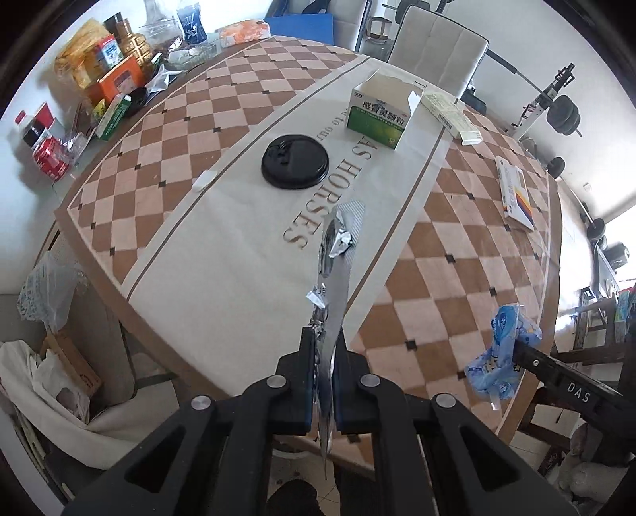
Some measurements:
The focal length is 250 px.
Input: The white striped box at pixel column 517, row 195 vs the black cup lid at pixel column 295, row 161: is the first one farther from the camera? Write 1 for yes and 0 for no.
Output: 1
Input: The pale flat box at pixel column 451, row 115 vs the spot at column 245, row 251: is the first one farther from the camera? Write 1 for yes and 0 for no.
Output: 1
Input: The open green medicine box at pixel column 380, row 113 vs the spot at column 250, row 421: is the first one farther from the camera? Write 1 for yes and 0 for no.
Output: 1
Input: The spot at column 366, row 399 vs the spot at column 514, row 214: is the first one farther from the camera? Write 1 for yes and 0 for no.
Output: 0
Input: The spot at column 429, row 183 vs the spot at column 150, row 271: is the first one farther from the camera? Write 1 for yes and 0 for no.
Output: 1
Input: Tell me the distance from the viewpoint to the spot at column 385, row 356.
Output: Estimated at 0.282 m.
